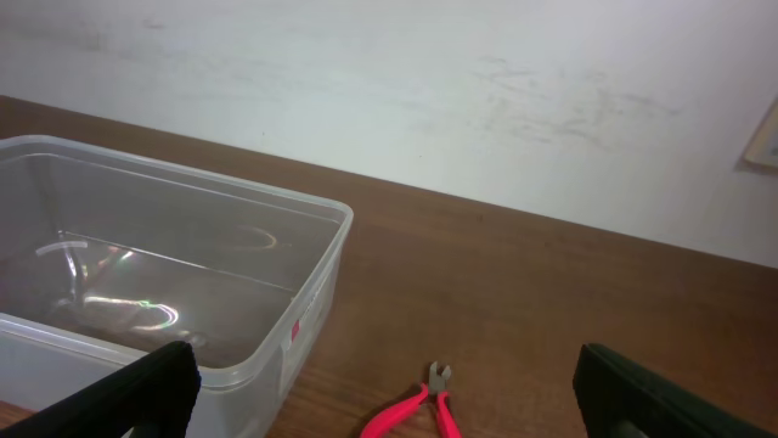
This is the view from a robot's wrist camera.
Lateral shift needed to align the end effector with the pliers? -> 1.1 centimetres to the right
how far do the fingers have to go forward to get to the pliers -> around 12.4 centimetres
